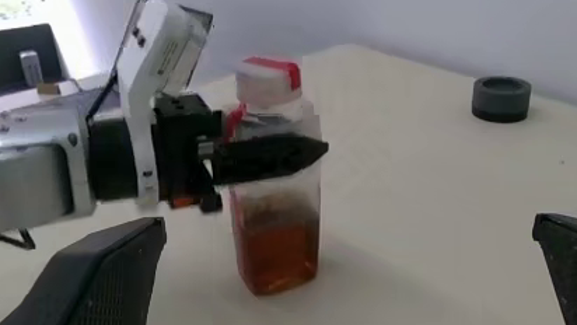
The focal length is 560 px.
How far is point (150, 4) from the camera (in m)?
0.274
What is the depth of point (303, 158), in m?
0.323
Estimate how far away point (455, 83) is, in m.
0.720
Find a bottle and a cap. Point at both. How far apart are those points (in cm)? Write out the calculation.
Bottle: pixel (276, 213), depth ≈ 34.6 cm
Cap: pixel (269, 83), depth ≈ 30.7 cm
Offset across the image ≈ 7.4 cm
Depth offset = 34.6 - 30.7 = 3.9 cm
Straight-line distance = √(offset across the image² + depth offset²) = √(7.4² + 3.9²) = 8.4 cm
